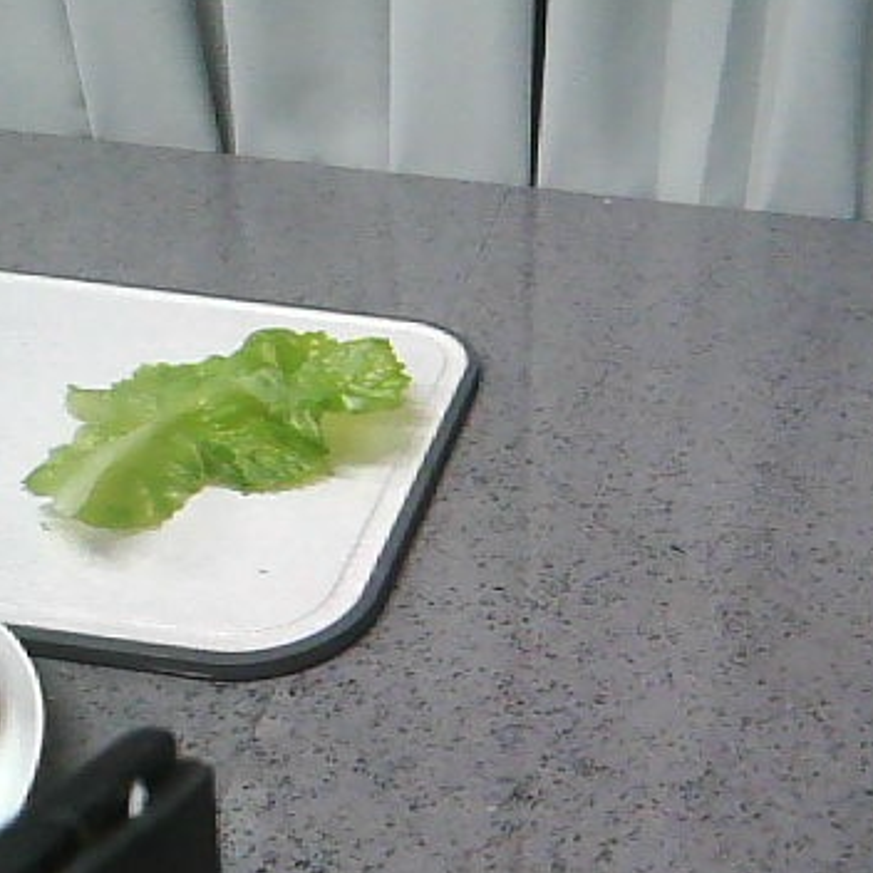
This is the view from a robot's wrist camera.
Would it be wrong to say the gripper is to the left of the lettuce in the wrist camera image?
yes
Which direction, right or left, do you sweep the lettuce to get it closer to the gripper, as the camera sees it?
right
